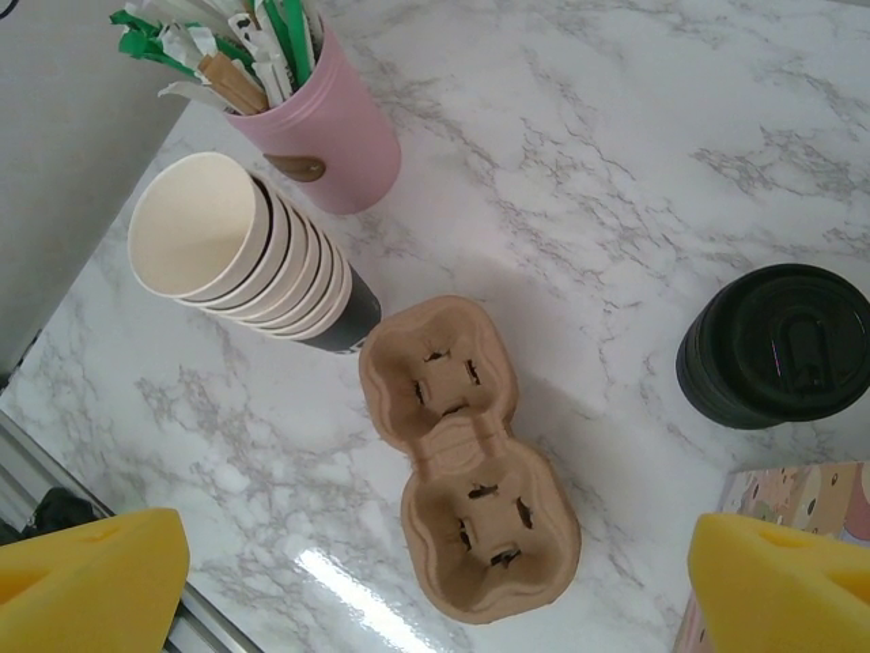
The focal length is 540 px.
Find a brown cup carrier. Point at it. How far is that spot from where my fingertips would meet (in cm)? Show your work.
Where the fingertips would meet: at (438, 537), depth ≈ 9.3 cm
Brown cup carrier: at (491, 527), depth ≈ 37.6 cm
Forward = object depth - fingertip depth = 37.6 - 9.3 = 28.3 cm
Right of the fingertips ≈ 3.9 cm
Down from the fingertips ≈ 10.2 cm
Total distance = √(forward² + right² + down²) = √(28.3² + 3.9² + 10.2²) = 30.3 cm
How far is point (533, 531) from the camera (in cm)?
36.5
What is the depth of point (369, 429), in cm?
46.2
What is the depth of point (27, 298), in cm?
63.6
